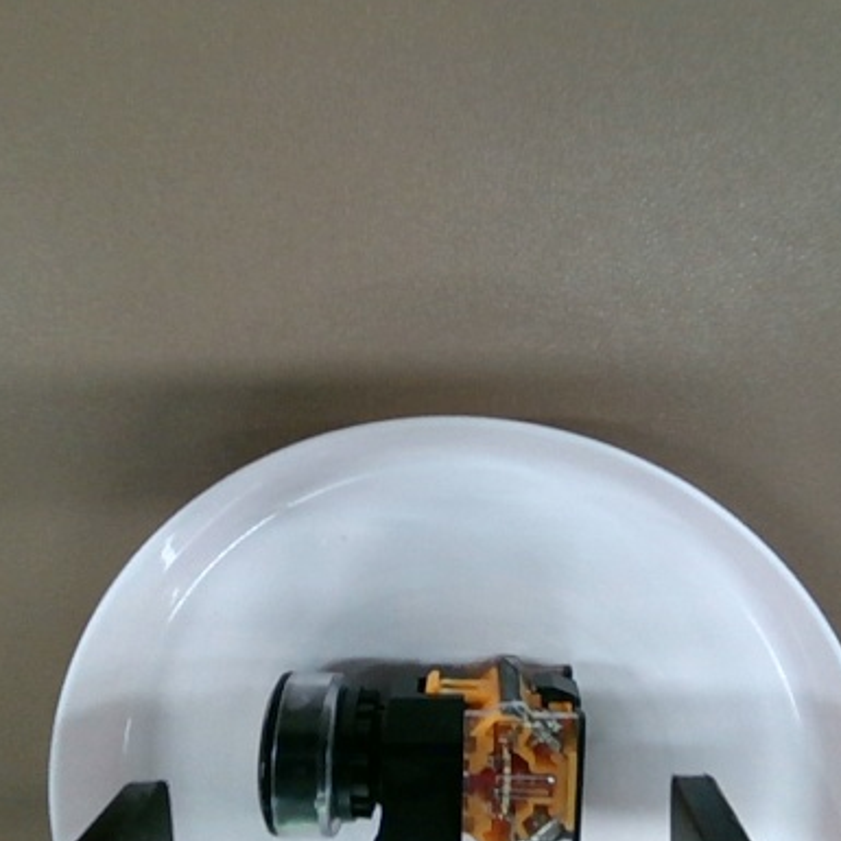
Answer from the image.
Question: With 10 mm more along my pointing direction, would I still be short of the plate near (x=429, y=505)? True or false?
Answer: true

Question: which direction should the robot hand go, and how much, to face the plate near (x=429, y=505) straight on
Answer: right: 1 mm, up: 52 mm

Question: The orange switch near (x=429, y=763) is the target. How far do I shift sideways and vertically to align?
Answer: right: 1 mm, up: 2 mm

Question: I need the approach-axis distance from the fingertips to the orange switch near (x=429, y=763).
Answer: about 9 mm

